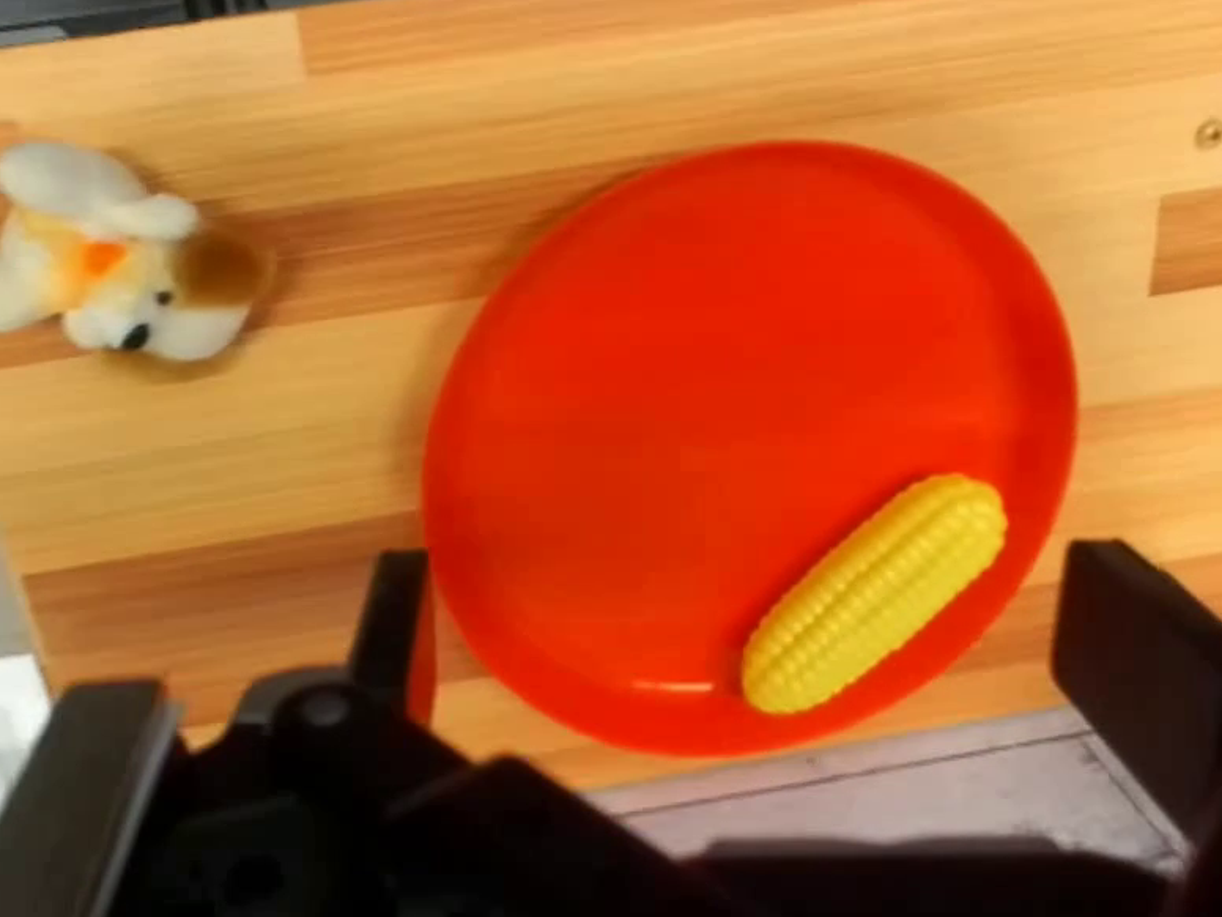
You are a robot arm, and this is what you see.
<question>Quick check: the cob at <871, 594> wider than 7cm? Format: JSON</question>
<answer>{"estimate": false}</answer>
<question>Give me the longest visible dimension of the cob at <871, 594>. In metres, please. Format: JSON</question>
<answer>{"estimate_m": 0.097}</answer>
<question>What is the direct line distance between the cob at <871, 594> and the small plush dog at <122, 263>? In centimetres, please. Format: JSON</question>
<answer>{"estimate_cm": 22.3}</answer>
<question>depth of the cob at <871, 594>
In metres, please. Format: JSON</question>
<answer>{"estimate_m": 0.340}</answer>
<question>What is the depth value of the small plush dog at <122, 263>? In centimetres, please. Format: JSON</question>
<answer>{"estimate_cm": 26.5}</answer>
